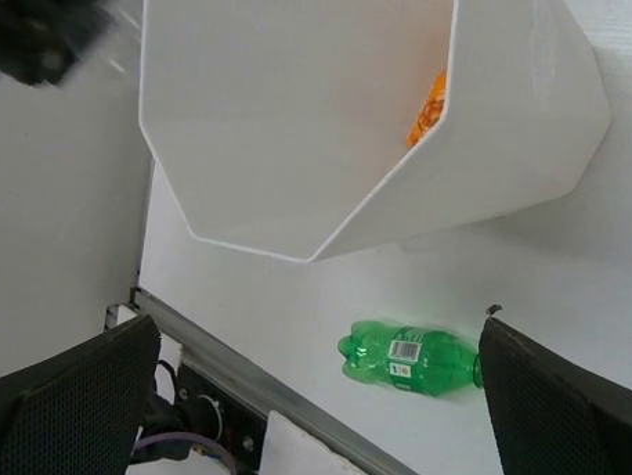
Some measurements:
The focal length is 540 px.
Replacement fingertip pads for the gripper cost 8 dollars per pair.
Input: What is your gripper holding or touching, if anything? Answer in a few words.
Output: Possibly the green bottle's cap end
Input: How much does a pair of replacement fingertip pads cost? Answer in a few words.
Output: 8 dollars
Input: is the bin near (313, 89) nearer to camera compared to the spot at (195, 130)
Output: No
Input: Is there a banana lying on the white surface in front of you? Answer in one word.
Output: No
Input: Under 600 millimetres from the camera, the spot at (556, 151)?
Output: Yes
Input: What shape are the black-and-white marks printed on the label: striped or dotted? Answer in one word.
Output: Striped
